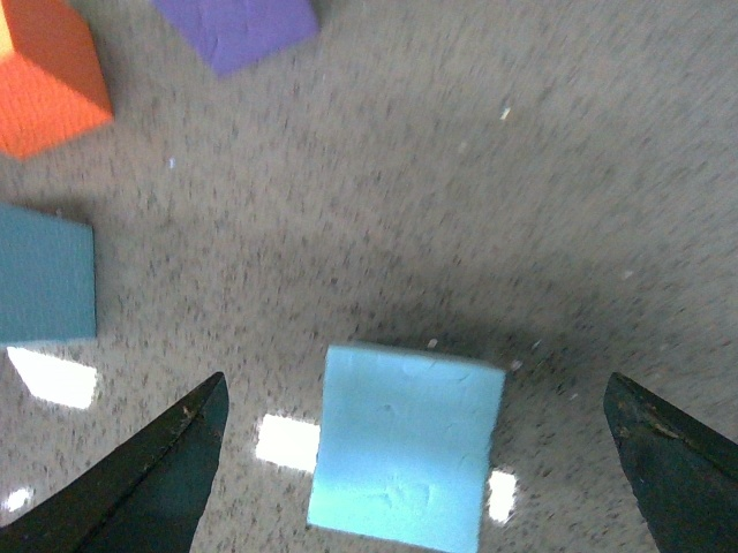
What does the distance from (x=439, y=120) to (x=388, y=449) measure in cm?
14.5

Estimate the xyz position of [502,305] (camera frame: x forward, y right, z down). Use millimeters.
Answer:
(196, 56, 10)

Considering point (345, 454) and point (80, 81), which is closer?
point (345, 454)

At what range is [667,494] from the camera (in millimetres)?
82

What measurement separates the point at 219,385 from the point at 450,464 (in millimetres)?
75

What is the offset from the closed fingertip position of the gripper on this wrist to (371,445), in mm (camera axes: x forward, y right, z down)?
(38, -7, 27)

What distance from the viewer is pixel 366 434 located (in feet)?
0.456

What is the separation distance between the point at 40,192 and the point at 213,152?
9.9cm

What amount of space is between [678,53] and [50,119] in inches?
11.32

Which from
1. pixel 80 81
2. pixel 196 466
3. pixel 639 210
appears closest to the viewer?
pixel 196 466

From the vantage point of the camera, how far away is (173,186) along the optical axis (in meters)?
0.226

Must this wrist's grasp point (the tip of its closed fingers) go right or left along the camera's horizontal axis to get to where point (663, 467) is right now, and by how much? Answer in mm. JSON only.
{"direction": "right", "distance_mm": 45}

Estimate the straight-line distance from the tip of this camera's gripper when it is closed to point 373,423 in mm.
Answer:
44

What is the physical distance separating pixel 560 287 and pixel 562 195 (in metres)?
0.040

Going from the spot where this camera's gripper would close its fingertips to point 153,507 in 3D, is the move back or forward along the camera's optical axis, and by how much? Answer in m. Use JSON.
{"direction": "back", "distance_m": 0.028}

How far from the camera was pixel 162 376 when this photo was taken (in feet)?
0.717

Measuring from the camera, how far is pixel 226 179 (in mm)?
222

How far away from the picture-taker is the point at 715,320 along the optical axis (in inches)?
7.17

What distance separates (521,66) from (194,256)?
17.5 cm

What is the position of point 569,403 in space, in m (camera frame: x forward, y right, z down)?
(0.188, 0.082, 0.050)

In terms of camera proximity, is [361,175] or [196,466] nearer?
[196,466]

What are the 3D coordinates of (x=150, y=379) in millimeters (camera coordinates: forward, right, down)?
(219, -105, 47)

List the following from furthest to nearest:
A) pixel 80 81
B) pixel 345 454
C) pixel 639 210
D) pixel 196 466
pixel 80 81, pixel 639 210, pixel 345 454, pixel 196 466

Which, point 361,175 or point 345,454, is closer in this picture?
point 345,454

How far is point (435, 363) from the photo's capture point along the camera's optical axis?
0.141m

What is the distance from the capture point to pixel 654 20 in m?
0.196

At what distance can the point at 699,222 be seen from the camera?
0.611 feet
